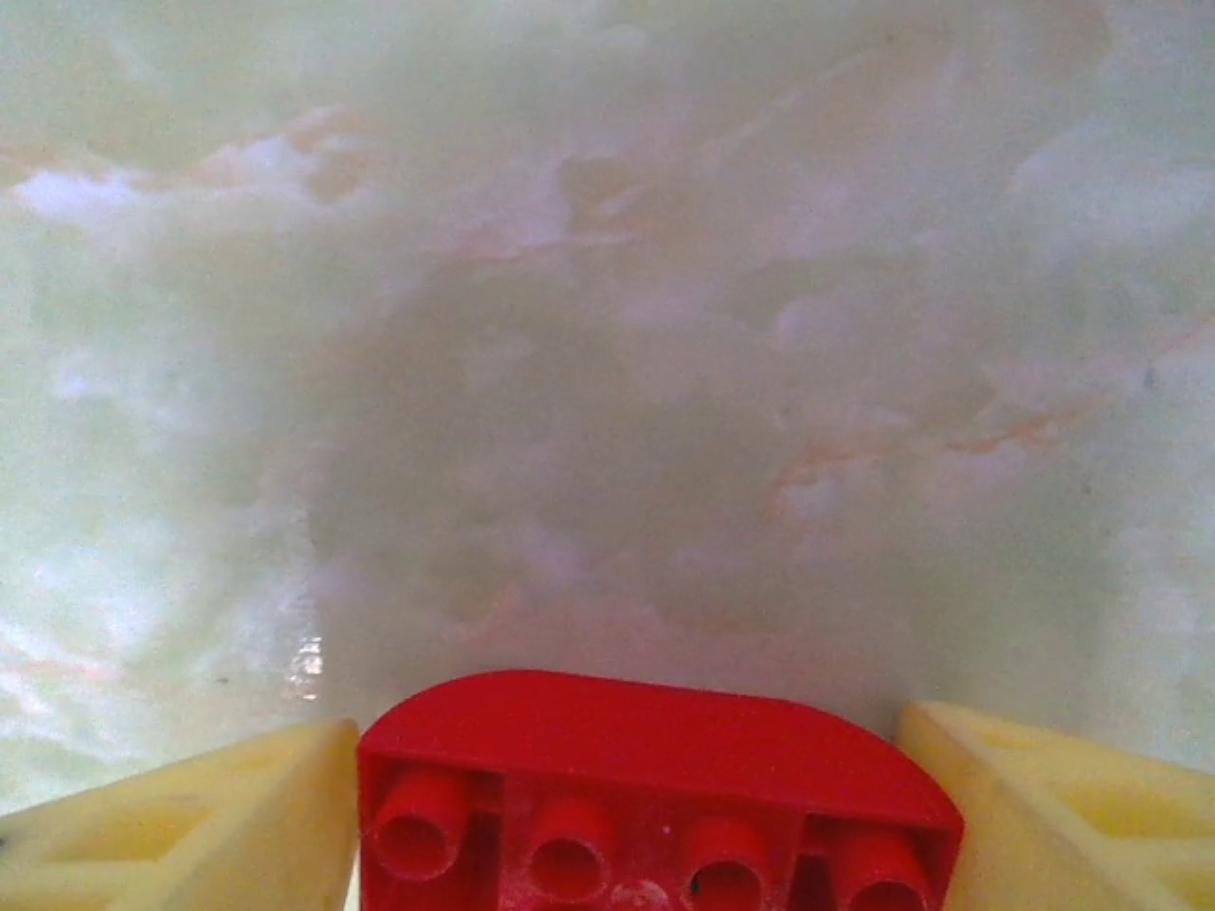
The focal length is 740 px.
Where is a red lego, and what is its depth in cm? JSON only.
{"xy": [521, 788], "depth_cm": 7.7}
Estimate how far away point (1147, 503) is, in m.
0.08
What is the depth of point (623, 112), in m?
0.08
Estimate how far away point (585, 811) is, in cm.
7.5
